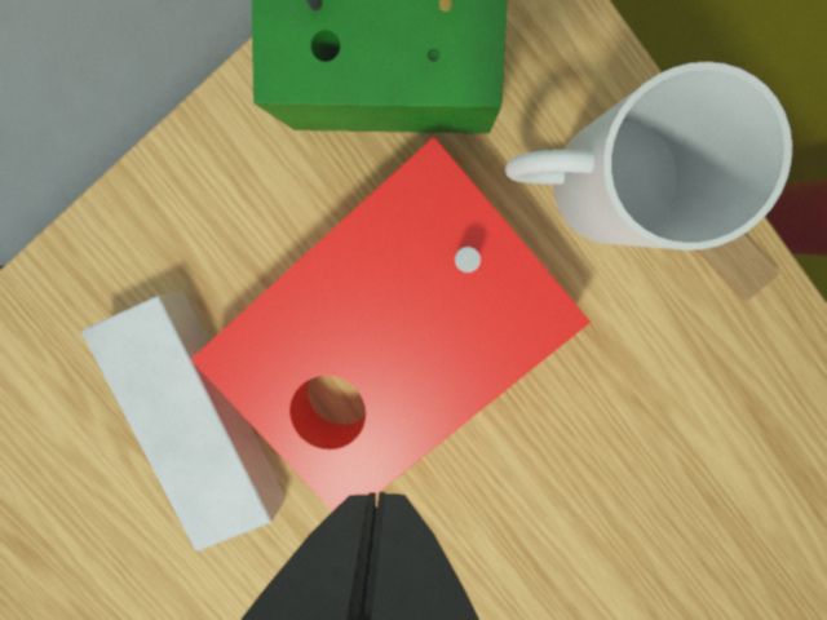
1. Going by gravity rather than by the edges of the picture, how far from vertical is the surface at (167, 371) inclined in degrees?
90 degrees
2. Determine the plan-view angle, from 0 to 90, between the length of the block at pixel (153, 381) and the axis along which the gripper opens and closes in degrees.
67 degrees
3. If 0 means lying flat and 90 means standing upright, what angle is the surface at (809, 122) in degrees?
90 degrees
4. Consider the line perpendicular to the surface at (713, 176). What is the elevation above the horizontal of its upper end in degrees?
0 degrees
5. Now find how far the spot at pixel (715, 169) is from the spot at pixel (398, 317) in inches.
8in
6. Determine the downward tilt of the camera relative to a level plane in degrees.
81 degrees
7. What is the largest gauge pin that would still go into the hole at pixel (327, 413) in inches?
2in
